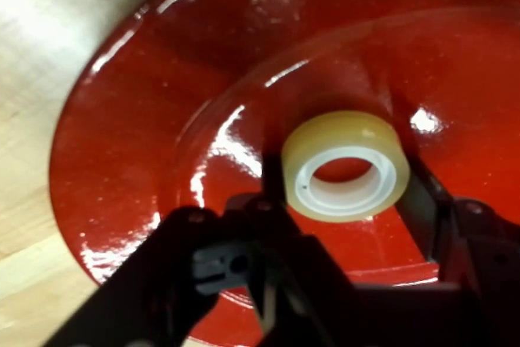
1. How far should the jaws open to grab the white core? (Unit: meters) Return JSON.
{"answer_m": 0.036}
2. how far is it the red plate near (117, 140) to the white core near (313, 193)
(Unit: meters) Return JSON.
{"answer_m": 0.072}
